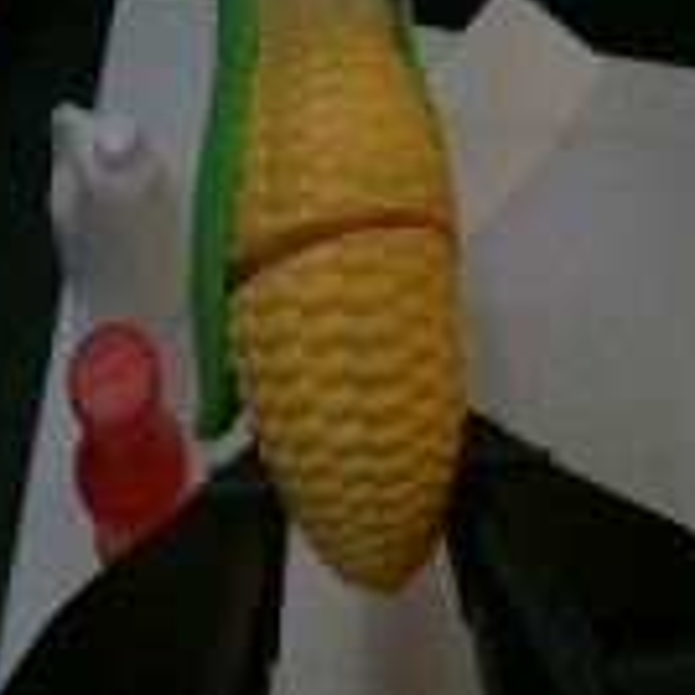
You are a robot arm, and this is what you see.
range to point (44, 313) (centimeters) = 22
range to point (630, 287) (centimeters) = 24
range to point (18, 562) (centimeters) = 20
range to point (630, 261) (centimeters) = 24
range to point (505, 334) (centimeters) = 23
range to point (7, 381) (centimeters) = 21
